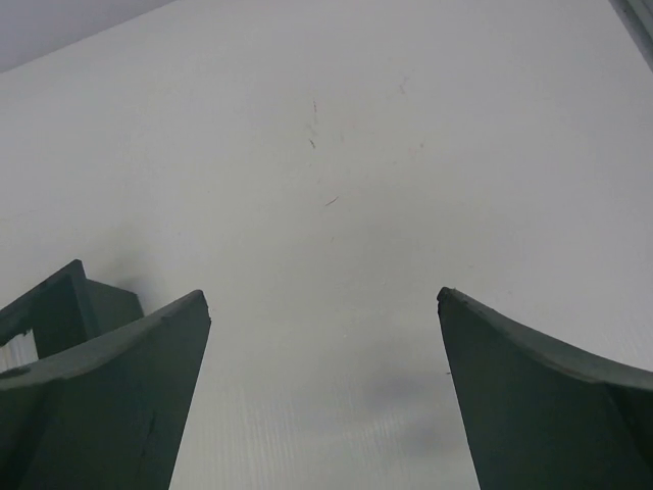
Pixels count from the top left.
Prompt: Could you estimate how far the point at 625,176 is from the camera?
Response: about 345 mm

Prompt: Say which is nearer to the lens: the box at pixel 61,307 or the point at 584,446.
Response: the point at 584,446

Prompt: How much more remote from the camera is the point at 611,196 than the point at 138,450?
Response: about 247 mm

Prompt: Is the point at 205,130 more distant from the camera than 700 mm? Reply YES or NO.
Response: NO

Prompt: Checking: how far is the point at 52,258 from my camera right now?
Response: about 458 mm

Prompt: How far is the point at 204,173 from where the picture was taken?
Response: about 451 mm

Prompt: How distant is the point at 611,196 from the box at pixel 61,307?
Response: about 486 mm

